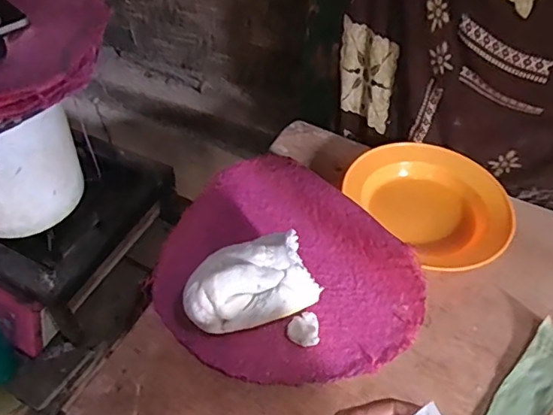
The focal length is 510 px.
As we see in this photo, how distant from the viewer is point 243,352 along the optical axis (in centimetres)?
58.0

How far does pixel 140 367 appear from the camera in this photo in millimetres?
564

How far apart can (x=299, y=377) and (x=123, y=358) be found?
0.668 feet

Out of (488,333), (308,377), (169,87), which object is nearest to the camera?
(308,377)

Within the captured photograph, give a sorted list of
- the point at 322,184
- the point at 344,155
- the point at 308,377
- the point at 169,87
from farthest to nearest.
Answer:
the point at 169,87 > the point at 344,155 > the point at 322,184 > the point at 308,377

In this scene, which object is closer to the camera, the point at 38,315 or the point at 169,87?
the point at 38,315

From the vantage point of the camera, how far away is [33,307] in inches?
28.28

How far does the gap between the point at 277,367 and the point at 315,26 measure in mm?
535

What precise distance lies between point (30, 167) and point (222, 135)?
42.5cm

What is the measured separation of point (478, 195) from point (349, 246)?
0.672ft

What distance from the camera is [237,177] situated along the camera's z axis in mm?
765

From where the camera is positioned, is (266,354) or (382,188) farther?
(382,188)

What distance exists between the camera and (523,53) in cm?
65.7

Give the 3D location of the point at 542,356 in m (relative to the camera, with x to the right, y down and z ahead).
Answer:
(0.303, 0.172, 0.610)

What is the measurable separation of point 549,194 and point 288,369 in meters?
0.464

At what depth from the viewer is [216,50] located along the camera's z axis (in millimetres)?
1079

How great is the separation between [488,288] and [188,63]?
31.25 inches

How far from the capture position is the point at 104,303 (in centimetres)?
87.8

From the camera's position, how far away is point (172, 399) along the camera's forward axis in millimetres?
545

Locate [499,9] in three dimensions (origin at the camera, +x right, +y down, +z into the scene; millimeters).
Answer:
(256, -229, 634)

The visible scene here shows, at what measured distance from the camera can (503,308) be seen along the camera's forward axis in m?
0.647

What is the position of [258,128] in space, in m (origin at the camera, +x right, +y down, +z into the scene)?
(-0.039, -0.153, 0.996)

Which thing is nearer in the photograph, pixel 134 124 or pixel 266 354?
pixel 266 354
